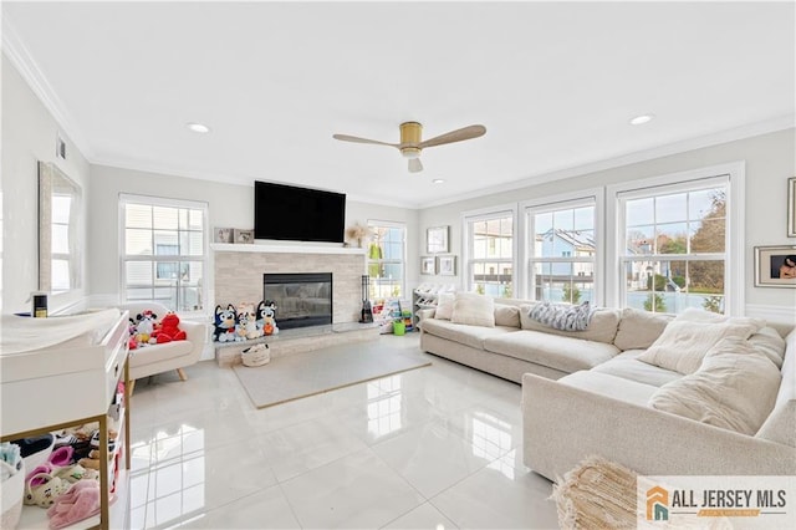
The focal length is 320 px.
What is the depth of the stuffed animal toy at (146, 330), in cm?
328.9
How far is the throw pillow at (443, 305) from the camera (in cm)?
453.1
